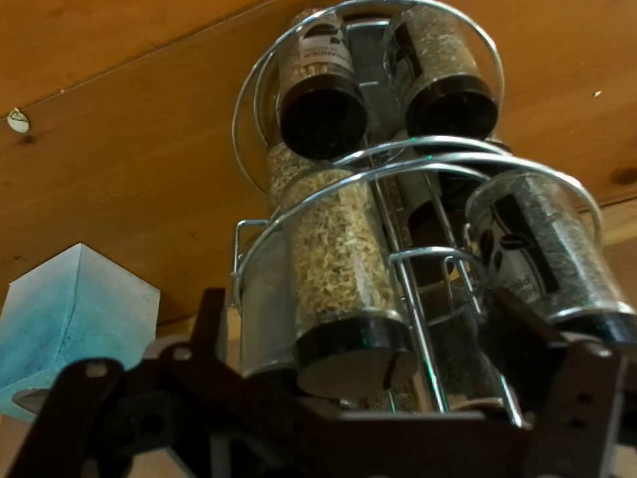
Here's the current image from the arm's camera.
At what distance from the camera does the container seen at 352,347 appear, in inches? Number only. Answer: 6.3
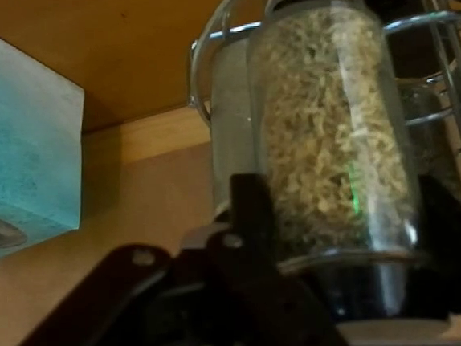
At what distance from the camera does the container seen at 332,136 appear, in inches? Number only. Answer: 5.8
